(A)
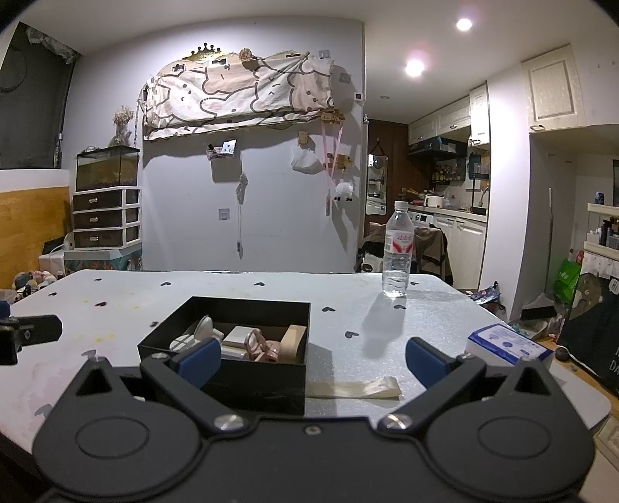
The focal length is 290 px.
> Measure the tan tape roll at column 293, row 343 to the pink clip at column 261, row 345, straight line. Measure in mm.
48
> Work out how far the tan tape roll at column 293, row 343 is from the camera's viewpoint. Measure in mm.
369
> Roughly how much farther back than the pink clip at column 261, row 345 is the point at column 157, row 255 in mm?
960
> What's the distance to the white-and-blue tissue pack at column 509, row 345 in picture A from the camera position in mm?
324
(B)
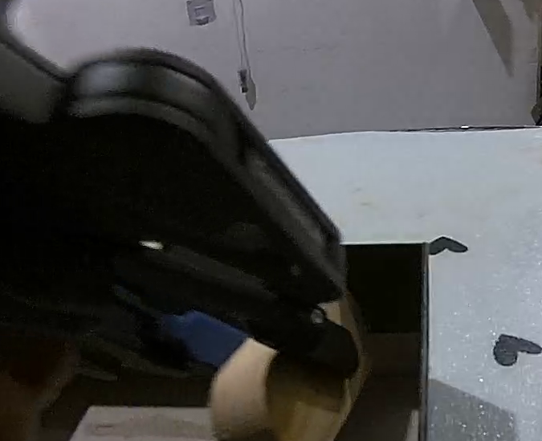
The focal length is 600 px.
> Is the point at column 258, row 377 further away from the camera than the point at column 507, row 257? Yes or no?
No
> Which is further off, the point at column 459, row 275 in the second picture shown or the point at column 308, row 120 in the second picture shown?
point at column 308, row 120 in the second picture shown
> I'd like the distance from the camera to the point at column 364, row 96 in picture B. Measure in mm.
1173
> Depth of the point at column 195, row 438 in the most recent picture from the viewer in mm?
248
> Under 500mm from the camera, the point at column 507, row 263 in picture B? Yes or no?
Yes
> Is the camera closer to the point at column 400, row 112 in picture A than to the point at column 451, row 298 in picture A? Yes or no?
No
